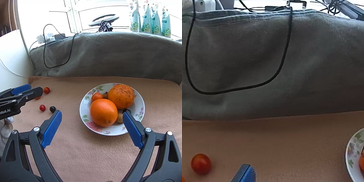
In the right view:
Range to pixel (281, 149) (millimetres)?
292

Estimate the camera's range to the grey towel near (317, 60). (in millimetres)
284

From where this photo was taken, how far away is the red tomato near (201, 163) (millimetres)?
245

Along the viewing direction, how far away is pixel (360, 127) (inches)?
12.7

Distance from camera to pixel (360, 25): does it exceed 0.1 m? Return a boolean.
True

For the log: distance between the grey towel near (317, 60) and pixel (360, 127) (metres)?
0.154

